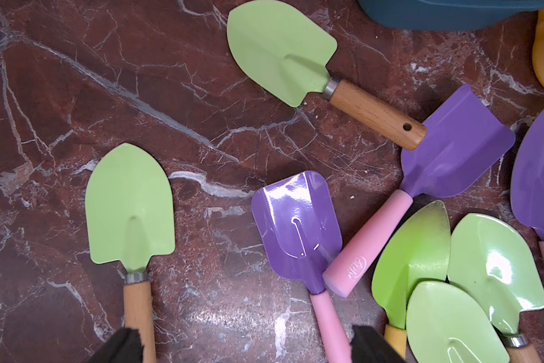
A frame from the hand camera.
[request] need the TCP aimed at the top shovel at (282, 48), camera frame up or down?
[reply] The gripper should go up.
[request] Side of the top shovel at (282, 48) with respect to the end effector: left or right?
[reply] That's right.
[request] In 3D, how far are the fingertips from the green shovel at (128, 201)?
[reply] The gap is 19.5 cm.
[request] Suppose you drive the end effector forward by 32 cm. Would you still come up short of the top shovel at (282, 48)? Answer yes or no.
[reply] No.
